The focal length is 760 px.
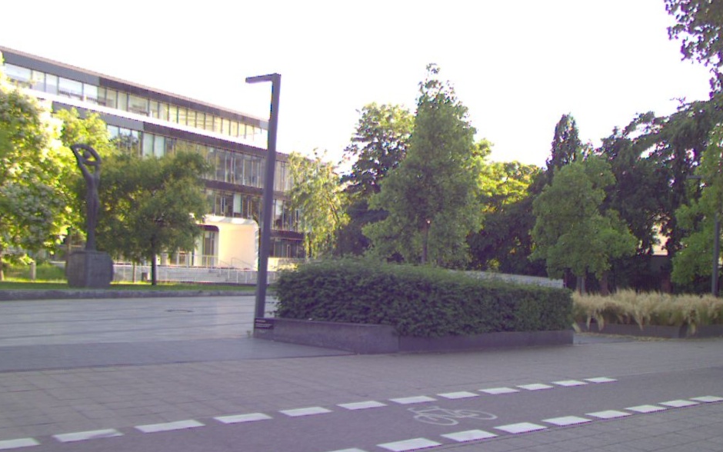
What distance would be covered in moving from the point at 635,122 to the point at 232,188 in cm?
3546

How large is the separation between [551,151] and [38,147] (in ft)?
117

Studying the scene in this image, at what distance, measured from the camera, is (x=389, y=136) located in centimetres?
5964

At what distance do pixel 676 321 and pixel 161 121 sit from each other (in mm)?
53733

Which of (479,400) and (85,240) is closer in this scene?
(479,400)

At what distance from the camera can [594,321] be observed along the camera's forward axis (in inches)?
721

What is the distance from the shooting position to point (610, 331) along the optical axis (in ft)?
57.9

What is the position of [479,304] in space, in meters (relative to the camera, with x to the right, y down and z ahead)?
(2.08, 1.35, 13.50)

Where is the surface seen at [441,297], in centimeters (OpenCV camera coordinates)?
(134, 117, 1283)

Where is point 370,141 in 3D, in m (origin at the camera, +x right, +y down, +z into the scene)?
(0.67, -6.22, 59.38)

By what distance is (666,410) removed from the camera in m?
7.82

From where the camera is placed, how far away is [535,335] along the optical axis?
14.5 meters

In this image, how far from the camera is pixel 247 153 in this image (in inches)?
2911

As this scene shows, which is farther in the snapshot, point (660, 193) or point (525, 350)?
point (660, 193)

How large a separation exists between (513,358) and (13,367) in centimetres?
704

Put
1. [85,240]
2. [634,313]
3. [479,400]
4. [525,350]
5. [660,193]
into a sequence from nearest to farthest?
[479,400], [525,350], [634,313], [85,240], [660,193]

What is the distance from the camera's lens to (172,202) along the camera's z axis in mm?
28086

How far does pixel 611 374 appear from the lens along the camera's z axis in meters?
10.5

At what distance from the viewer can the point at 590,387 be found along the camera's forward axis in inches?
361

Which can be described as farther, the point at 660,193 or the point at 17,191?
the point at 660,193

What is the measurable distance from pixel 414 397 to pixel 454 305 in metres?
5.05

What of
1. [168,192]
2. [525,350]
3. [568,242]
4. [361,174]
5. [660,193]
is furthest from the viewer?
[361,174]

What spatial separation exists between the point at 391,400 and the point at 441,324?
5082 mm
